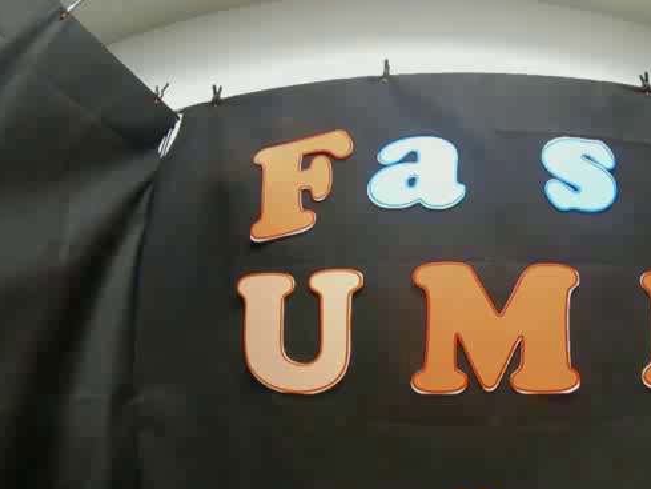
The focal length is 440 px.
What distance separates the point at x=638, y=44 from the camera, in inches? Just the number. 49.4
Would you say the point at x=474, y=69 is behind the point at x=598, y=97, depth-wise, from the camera's view? Yes
What is the true 3D distance from the point at x=598, y=97 to the point at x=103, y=229, in inches? Just the number. 53.1
The point at x=455, y=392 or the point at x=103, y=229: which one is farther away from the camera? point at x=103, y=229
Which has the larger distance to the camera, the point at x=539, y=309 or the point at x=192, y=379? point at x=192, y=379
Using depth, how far is the point at x=638, y=44 from the point at x=539, y=309, in inches? Just the number. 56.6
